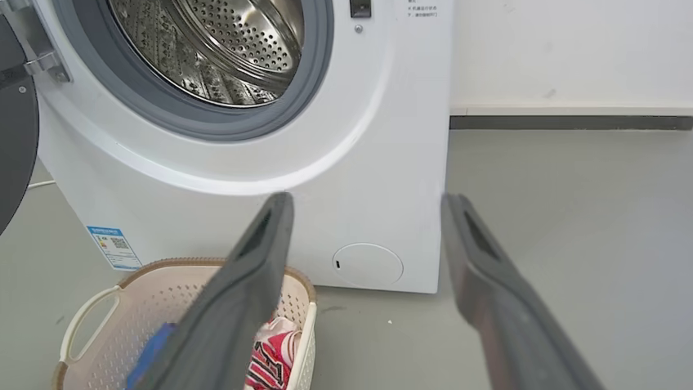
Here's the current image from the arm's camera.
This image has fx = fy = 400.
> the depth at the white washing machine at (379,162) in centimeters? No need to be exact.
Around 51 centimeters
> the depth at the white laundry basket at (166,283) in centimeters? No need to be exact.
Around 63 centimeters
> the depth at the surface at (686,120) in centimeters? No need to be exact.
Around 101 centimeters
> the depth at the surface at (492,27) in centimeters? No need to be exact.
Around 95 centimeters
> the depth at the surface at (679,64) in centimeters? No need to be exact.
Around 93 centimeters
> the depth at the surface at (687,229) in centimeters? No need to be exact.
Around 76 centimeters
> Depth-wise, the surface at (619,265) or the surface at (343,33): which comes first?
The surface at (343,33)
